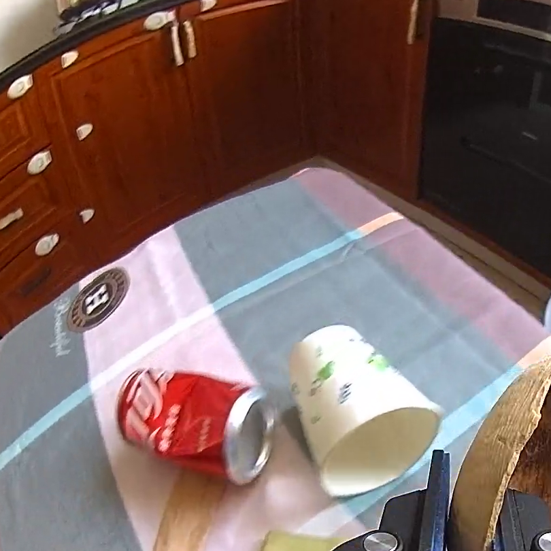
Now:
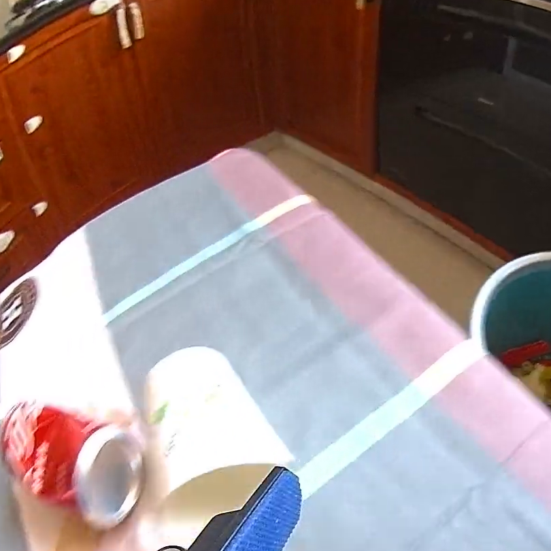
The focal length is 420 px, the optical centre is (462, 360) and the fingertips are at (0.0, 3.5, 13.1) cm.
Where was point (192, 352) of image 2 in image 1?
[343, 328]
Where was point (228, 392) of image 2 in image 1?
[381, 360]
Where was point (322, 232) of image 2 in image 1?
[421, 243]
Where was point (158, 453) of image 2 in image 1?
[328, 404]
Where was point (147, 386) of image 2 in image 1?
[298, 354]
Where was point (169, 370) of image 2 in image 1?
[323, 338]
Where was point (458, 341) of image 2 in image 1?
[547, 335]
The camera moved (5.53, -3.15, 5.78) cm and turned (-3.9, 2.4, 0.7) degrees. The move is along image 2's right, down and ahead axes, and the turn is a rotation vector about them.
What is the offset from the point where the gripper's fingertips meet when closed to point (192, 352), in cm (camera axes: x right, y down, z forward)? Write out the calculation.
In image 1: (343, 328)
Lens distortion: too large to triangulate
Depth ≈ 18.4 cm
Right of the camera ≈ -13.9 cm
Down from the camera ≈ -0.4 cm
From the fingertips = (right, down, depth) - fingertips = (-13.9, -0.4, 18.4) - (0.0, 3.5, 13.1) = (-13.9, -3.9, 5.3) cm
Would the fingertips close on that exact spot? no
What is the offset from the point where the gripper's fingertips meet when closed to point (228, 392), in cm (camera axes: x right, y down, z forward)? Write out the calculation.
In image 1: (381, 360)
Lens distortion: too large to triangulate
Depth ≈ 17.7 cm
Right of the camera ≈ -11.1 cm
Down from the camera ≈ 1.5 cm
From the fingertips = (right, down, depth) - fingertips = (-11.1, 1.5, 17.7) - (0.0, 3.5, 13.1) = (-11.1, -2.0, 4.6) cm
Would the fingertips close on that exact spot? no
